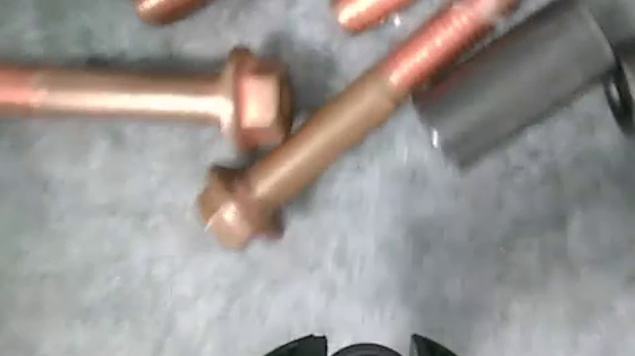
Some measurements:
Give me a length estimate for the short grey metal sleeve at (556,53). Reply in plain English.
The object referred to as the short grey metal sleeve at (556,53) is roughly 3.4 cm long.
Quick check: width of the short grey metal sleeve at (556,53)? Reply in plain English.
The short grey metal sleeve at (556,53) is approximately 1.6 cm in width.
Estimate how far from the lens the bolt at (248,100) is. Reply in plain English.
Relative to the camera, the bolt at (248,100) sits at a depth of 11.0 cm.
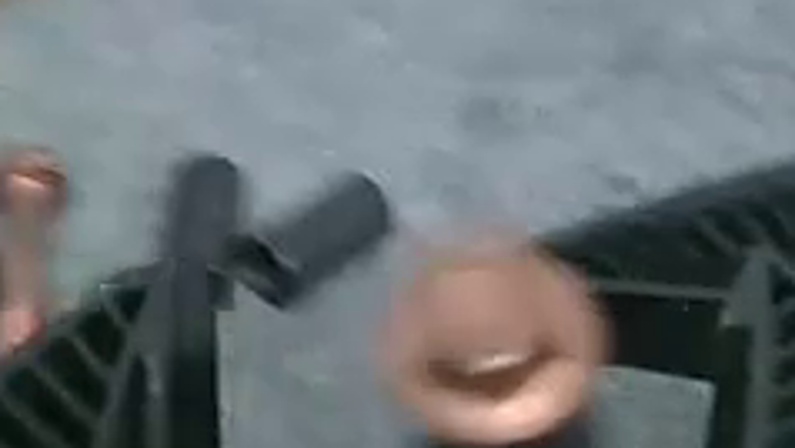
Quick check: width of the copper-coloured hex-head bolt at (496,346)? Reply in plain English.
The copper-coloured hex-head bolt at (496,346) is approximately 2.0 cm in width.
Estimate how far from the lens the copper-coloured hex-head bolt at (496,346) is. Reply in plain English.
Relative to the camera, the copper-coloured hex-head bolt at (496,346) sits at a depth of 13.7 cm.
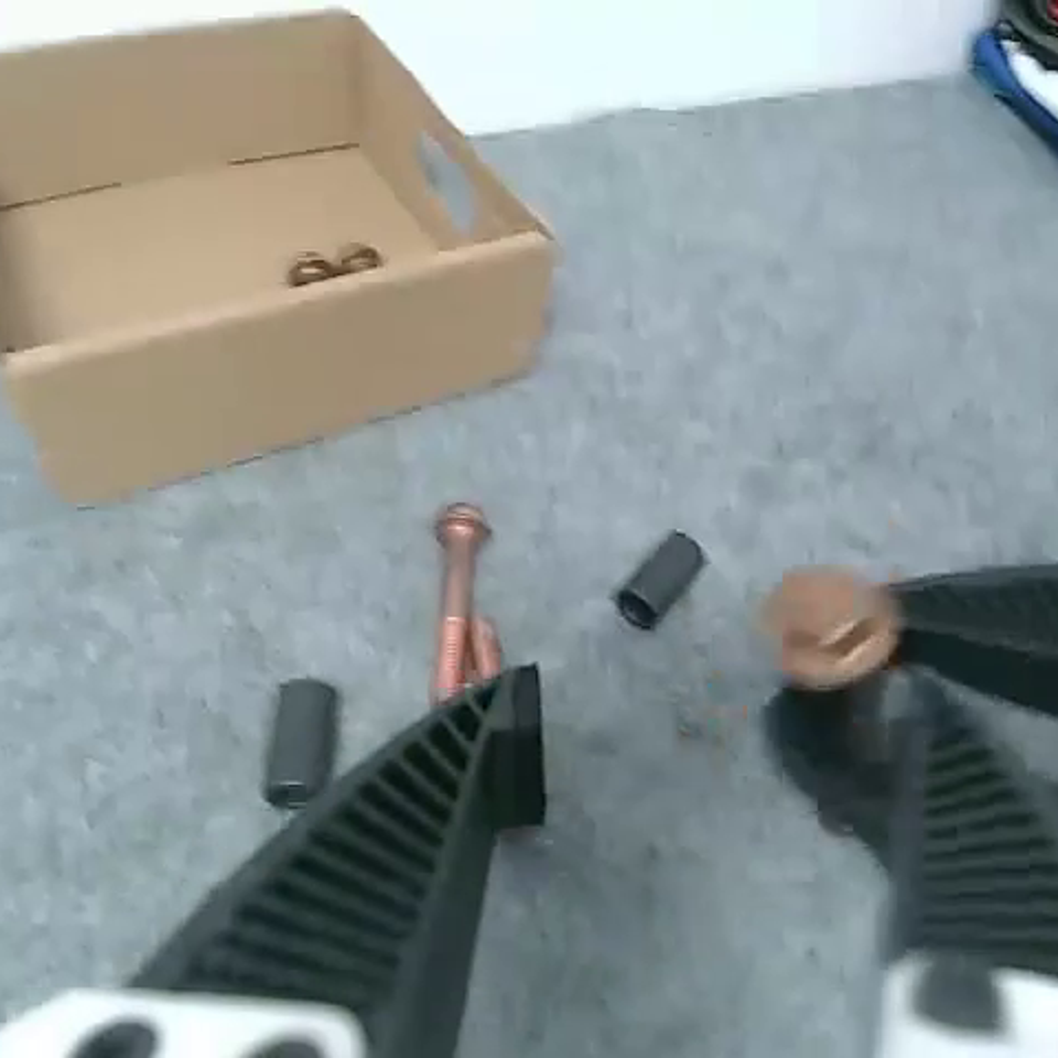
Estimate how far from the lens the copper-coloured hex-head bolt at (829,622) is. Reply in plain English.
Relative to the camera, the copper-coloured hex-head bolt at (829,622) sits at a depth of 14.5 cm.
